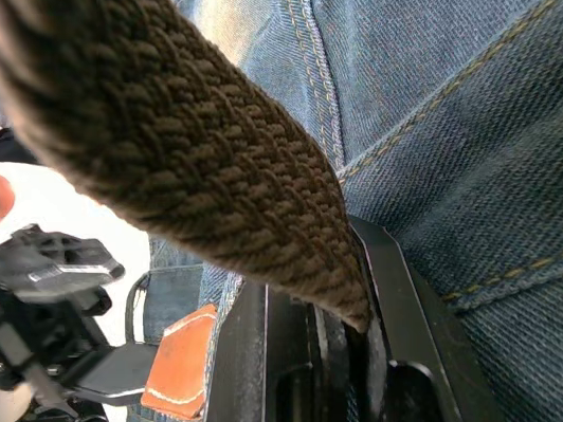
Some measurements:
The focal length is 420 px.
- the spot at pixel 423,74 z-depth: 0.092 meters.
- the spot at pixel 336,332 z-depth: 0.062 meters.
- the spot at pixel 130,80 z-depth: 0.054 meters.
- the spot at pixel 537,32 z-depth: 0.069 meters.
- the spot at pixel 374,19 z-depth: 0.106 meters.
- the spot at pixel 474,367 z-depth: 0.058 meters.
